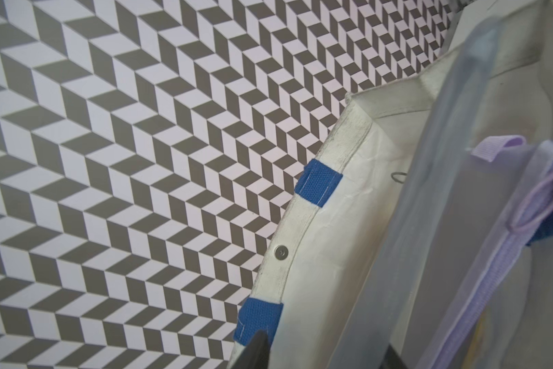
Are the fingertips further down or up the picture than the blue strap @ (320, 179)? Down
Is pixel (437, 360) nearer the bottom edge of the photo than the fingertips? Yes
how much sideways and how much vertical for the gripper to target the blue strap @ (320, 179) 1.9cm right / 0.1cm up
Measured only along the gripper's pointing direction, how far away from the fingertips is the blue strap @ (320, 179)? Approx. 14.8cm
